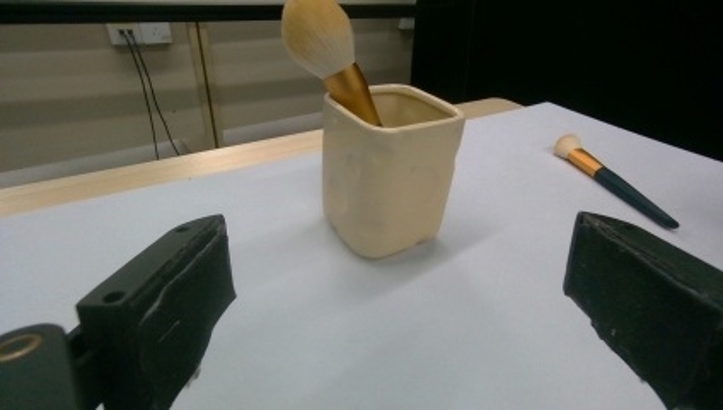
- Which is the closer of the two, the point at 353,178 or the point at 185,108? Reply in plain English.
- I'd say the point at 353,178.
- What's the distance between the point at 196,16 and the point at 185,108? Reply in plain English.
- Close to 511 mm.
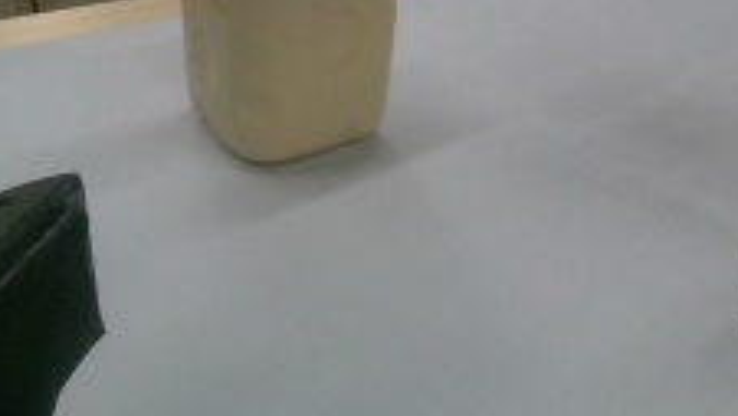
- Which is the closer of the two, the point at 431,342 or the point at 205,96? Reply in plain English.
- I'd say the point at 431,342.
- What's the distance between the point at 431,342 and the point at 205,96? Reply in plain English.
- Close to 159 mm.
